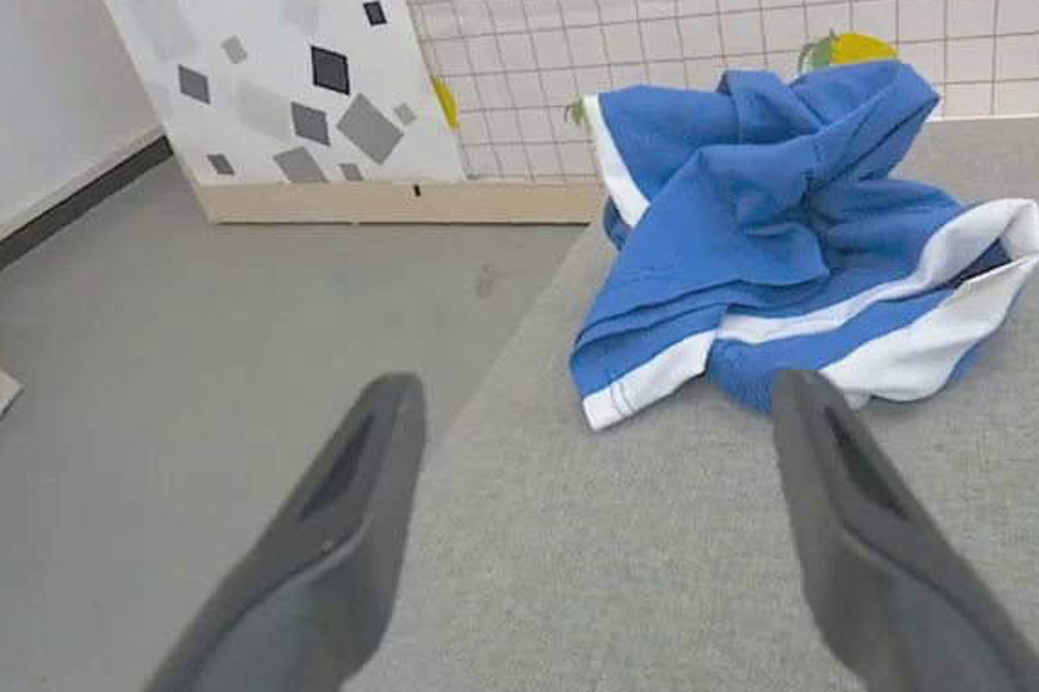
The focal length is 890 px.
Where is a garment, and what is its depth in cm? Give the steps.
Location: (806, 263)
Edge pixels: (620, 253), (1038, 216)
Apparent size = sqrt((1038 - 620)^2 + (253 - 216)^2) = 420 px
Actual size ≈ 16.3 cm
Depth = focal length * actual size / apparent size = 890 * 16.3 / 420 = 34.5 cm
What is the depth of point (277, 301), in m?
1.327
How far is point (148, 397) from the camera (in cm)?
120.5
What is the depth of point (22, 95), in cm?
168.0
